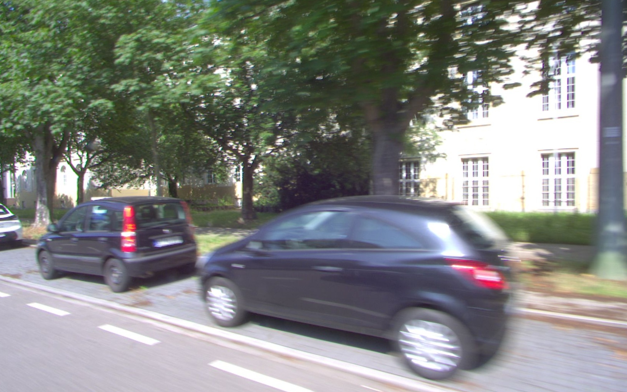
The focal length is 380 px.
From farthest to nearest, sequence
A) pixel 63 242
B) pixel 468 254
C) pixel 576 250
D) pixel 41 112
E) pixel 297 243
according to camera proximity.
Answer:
pixel 41 112
pixel 576 250
pixel 63 242
pixel 297 243
pixel 468 254

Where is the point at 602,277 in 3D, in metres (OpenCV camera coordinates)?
(4.49, 1.22, 5.67)

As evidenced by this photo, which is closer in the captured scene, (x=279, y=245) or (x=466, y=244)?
(x=466, y=244)

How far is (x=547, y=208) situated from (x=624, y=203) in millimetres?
17610

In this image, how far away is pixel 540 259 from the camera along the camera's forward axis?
7638 millimetres

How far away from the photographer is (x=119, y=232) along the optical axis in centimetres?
621

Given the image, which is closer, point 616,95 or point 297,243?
point 297,243

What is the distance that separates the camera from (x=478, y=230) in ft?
11.6

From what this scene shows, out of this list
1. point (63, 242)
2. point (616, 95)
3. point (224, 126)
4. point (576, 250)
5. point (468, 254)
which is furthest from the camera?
point (224, 126)

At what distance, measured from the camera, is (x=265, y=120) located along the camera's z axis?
491 inches

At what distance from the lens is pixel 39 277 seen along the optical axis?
758 cm

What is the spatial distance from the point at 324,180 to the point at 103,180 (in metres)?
21.3

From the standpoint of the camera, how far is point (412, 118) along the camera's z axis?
767 centimetres

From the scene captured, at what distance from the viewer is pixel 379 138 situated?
7881mm

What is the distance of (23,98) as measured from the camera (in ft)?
30.1

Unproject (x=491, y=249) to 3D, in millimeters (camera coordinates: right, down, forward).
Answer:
(1512, 435, 3130)

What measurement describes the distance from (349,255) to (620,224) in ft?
15.7

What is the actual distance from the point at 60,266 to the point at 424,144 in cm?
2159

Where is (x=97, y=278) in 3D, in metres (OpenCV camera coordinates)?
(-4.15, 1.52, 7.33)

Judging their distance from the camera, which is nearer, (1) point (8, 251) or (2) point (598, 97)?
(2) point (598, 97)

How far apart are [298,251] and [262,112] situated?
4111mm

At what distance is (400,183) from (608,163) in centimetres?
362

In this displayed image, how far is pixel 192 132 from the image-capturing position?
1826cm
